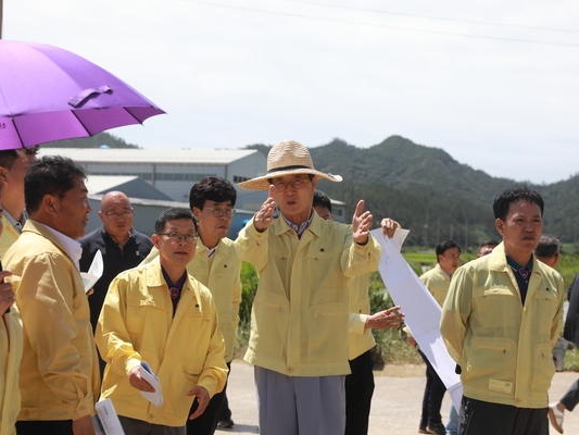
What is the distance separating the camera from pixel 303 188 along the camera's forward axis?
5.02 m

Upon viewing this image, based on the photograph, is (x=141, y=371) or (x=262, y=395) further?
(x=262, y=395)

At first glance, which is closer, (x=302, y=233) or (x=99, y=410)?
(x=99, y=410)

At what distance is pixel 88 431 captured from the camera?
353cm

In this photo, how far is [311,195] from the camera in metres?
5.12

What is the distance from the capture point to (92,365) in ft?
12.3

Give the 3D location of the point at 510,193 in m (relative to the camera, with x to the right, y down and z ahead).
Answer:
(1.41, -0.16, 5.05)

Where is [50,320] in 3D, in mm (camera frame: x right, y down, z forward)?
(-1051, 452, 3484)

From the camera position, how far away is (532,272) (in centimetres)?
496

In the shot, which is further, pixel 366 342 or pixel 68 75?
pixel 366 342

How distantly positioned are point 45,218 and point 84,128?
31.0 inches

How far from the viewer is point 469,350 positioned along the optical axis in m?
4.91

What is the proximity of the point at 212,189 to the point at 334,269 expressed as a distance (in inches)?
49.5

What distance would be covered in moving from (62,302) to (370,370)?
11.1ft

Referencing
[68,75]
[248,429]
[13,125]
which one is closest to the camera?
[68,75]

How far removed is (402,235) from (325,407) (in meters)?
1.41

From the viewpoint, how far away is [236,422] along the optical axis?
8.46 metres

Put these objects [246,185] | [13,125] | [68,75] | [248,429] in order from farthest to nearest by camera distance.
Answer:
[248,429] → [246,185] → [13,125] → [68,75]

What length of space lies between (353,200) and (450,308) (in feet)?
207

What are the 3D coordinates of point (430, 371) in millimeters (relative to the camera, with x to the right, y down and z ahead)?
(1450, 1578, 8134)

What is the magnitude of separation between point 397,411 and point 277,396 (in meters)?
4.83

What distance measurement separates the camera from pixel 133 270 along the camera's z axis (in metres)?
4.62

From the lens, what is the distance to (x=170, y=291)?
4464mm
